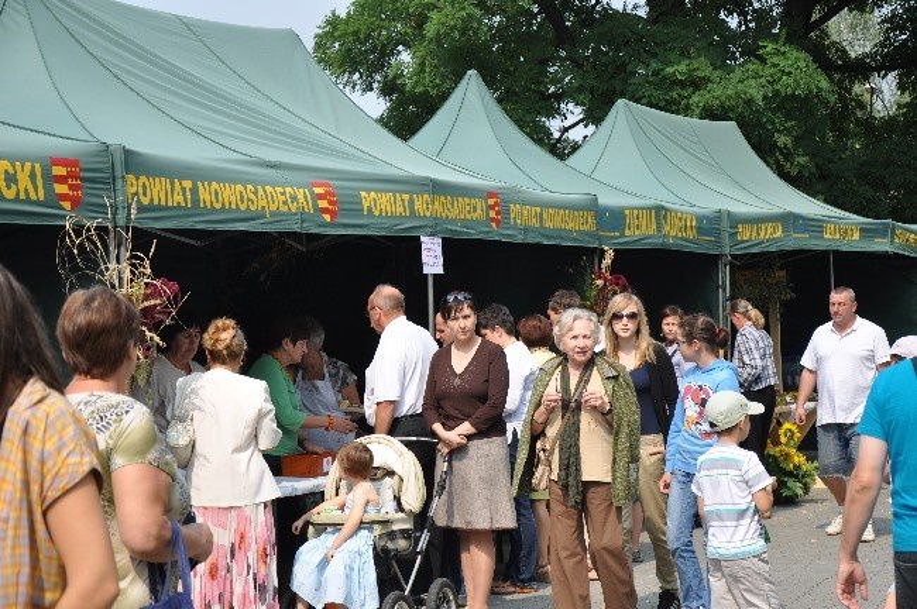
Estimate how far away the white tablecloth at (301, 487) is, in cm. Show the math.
Edges: (277, 486), (325, 485)
Physical size ~ 27.8 cm
Size in pixels = sqrt((325 - 277)**2 + (486 - 485)**2) = 48 px
Focal length ~ 1430 px
Depth = focal length * physical size / size in pixels = 1430 * 27.8 / 48 = 828.2 cm
